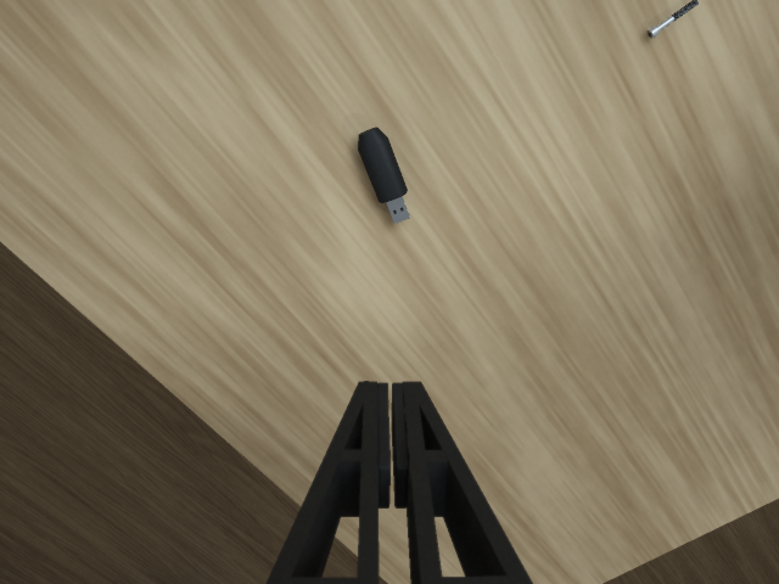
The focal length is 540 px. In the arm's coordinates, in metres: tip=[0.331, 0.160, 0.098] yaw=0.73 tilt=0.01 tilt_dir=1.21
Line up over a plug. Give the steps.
Plug: pixel (384, 172)
Going straight down, the gripper lands at: (378, 209)
Gap right in the image ≈ 0.002 m
Gap up in the image ≈ 0.021 m
Image right, in the arm's axes = (cos(yaw), sin(yaw)) = (cos(0.73), sin(0.73)) = (0.745, 0.667)
Image up, in the arm's axes = (-sin(yaw), cos(yaw)) = (-0.667, 0.745)
Move = gap right × image right + gap up × image up = 0.002 × (0.745, 0.667) + 0.021 × (-0.667, 0.745) = (-0.013, 0.017) m
New position = tip + move = (0.331, 0.160) + (-0.013, 0.017) = (0.318, 0.177) m
Distance to move = √((-0.013)² + 0.017²) = 0.021 m
Lined up before the move (within 0.02 m)? 0.021 ≥ 0.02, so no
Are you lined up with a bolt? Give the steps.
Bolt: pixel (673, 17)
Going straight down, the gripper lands at: (378, 209)
Gap right in the image ≈ 0.126 m
Gap up in the image ≈ 0.086 m
Image right, in the arm's axes = (cos(yaw), sin(yaw)) = (cos(0.73), sin(0.73)) = (0.745, 0.667)
Image up, in the arm's axes = (-sin(yaw), cos(yaw)) = (-0.667, 0.745)
Move = gap right × image right + gap up × image up = 0.126 × (0.745, 0.667) + 0.086 × (-0.667, 0.745) = (0.037, 0.148) m
New position = tip + move = (0.331, 0.160) + (0.037, 0.148) = (0.368, 0.308) m
Distance to move = √(0.037² + 0.148²) = 0.153 m
Lined up (within 0.02 m)? 0.153 ≥ 0.02, so no
